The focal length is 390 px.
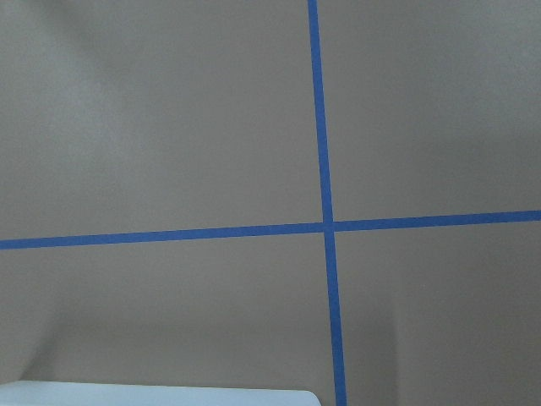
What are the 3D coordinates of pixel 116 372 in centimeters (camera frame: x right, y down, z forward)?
(-15.2, 16.5, 38.7)

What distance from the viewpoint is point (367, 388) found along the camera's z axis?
0.365 meters

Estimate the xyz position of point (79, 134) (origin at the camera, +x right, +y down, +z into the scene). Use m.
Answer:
(-0.211, -0.078, 0.432)

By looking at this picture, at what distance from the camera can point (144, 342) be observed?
0.389 m

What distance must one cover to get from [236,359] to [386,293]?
0.520ft

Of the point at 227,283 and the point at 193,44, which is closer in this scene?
the point at 227,283

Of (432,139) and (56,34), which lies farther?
(56,34)

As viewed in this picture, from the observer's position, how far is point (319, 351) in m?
0.374

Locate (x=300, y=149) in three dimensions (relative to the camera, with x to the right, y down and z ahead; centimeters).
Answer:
(3.1, -5.8, 40.9)

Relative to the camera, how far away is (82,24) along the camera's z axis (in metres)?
0.455

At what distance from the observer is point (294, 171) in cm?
40.5

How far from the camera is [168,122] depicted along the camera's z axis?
42.6 centimetres

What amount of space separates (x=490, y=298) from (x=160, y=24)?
0.449 m

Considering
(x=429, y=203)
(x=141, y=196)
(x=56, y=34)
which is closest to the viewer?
(x=429, y=203)

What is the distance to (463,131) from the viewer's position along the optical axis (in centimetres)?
39.7

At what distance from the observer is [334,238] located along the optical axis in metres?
0.391

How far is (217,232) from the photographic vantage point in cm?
40.2

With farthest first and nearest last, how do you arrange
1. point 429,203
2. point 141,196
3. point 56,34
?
point 56,34 > point 141,196 > point 429,203

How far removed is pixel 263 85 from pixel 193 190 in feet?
0.447

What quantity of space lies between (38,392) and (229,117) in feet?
1.092

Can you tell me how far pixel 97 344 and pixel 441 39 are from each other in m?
0.475

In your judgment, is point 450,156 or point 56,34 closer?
point 450,156

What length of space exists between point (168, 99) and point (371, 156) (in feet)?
0.742
